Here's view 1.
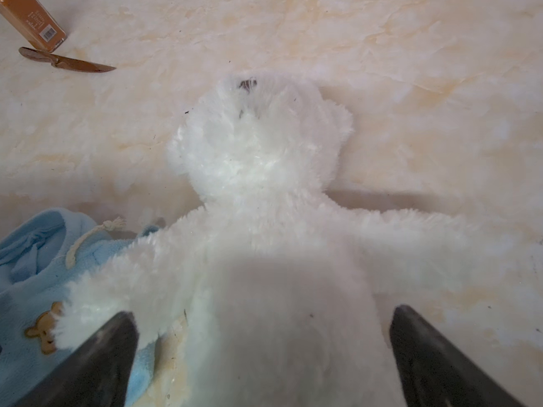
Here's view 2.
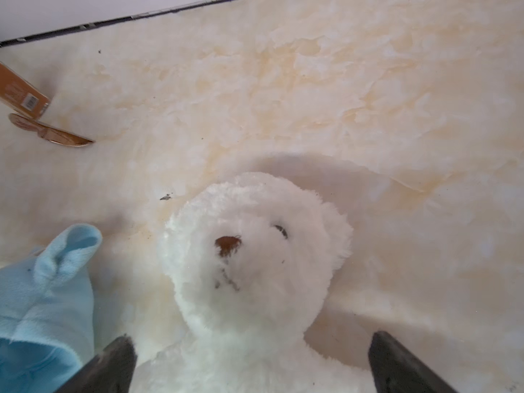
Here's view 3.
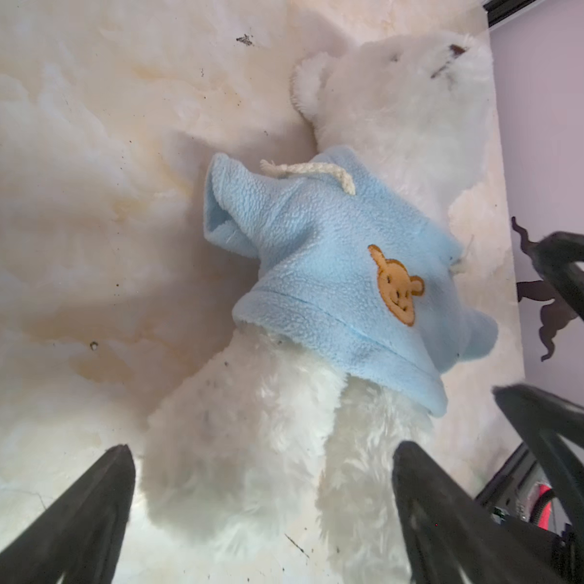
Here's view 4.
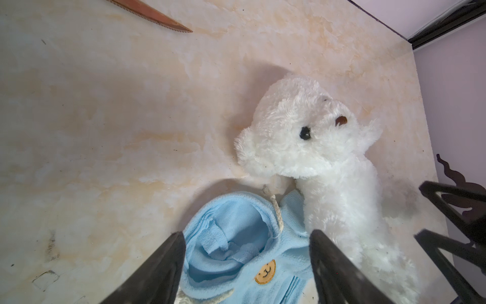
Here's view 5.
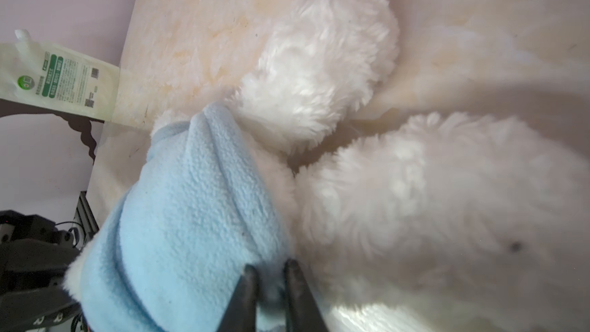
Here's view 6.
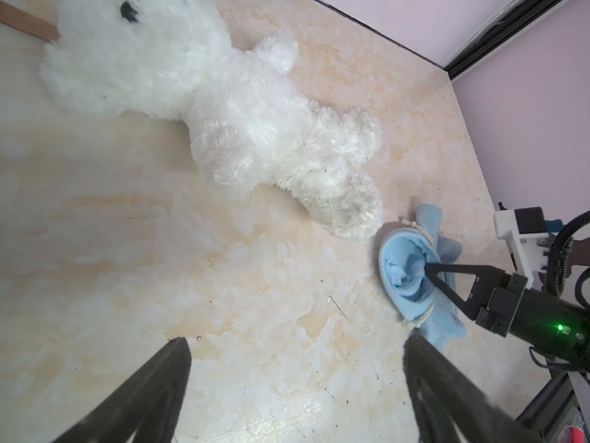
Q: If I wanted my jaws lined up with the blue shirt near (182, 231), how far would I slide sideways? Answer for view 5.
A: The lateral move that lines the hand up with the blue shirt near (182, 231) is 3 centimeters to the left.
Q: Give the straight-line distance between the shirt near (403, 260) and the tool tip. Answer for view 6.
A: The distance separating the shirt near (403, 260) from the fingertips is 31 centimeters.
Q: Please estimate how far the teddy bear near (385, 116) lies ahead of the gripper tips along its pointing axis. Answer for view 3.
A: Along the gripper's pointing direction, the teddy bear near (385, 116) lies ahead of the fingertips by 15 centimeters.
